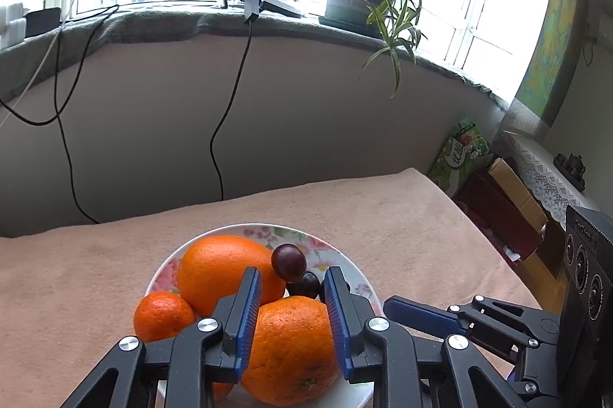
Am I right that the dark cherry at (x=289, y=265) is wider than 30 millimeters? Reply YES or NO.
NO.
The dark cherry at (x=289, y=265) is how far from the pink cloth at (x=80, y=284)?
192 millimeters.
Guess how far the dark cherry at (x=289, y=265) is from the lens.
157 millimeters.
